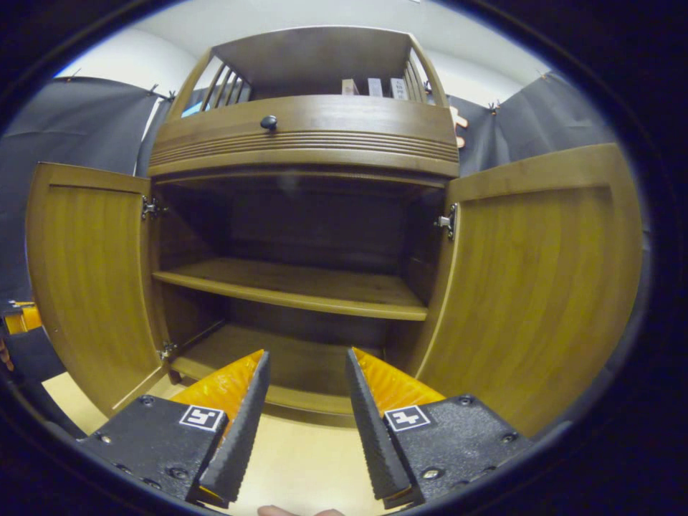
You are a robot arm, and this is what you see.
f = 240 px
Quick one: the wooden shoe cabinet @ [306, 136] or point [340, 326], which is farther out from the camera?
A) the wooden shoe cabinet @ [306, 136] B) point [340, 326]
B
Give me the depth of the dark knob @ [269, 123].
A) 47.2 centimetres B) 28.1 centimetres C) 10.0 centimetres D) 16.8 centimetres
B
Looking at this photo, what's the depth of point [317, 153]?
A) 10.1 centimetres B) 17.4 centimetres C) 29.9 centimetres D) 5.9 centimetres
C
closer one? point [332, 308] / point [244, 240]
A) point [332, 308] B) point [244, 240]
A
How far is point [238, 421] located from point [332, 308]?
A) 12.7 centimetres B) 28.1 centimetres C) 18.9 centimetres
B
